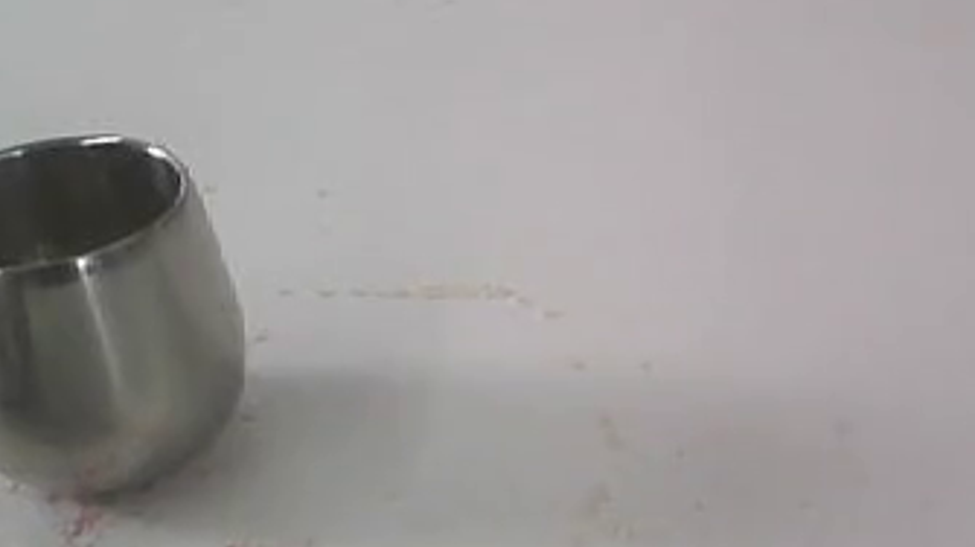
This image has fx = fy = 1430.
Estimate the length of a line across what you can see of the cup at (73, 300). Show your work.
True size ≈ 9.8 cm
Endpoints: (24, 143), (132, 487)
Apparent size = √((132 - 24)² + (487 - 143)²) = 361 px
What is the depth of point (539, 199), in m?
0.532
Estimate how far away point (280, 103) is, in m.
0.596
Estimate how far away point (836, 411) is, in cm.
42.6
